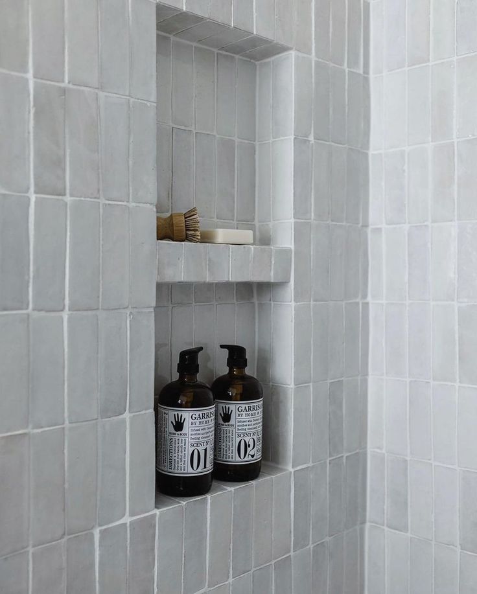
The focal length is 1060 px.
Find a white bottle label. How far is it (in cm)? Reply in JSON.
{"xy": [185, 440], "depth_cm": 157.7}
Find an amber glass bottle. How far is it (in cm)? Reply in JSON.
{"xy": [185, 432], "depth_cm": 157.8}
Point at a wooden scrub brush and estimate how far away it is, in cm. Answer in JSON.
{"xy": [179, 227], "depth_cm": 160.6}
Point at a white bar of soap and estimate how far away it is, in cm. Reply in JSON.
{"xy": [227, 236], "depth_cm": 165.7}
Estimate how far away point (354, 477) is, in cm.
188.3
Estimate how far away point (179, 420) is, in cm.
158.1
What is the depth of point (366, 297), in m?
1.902
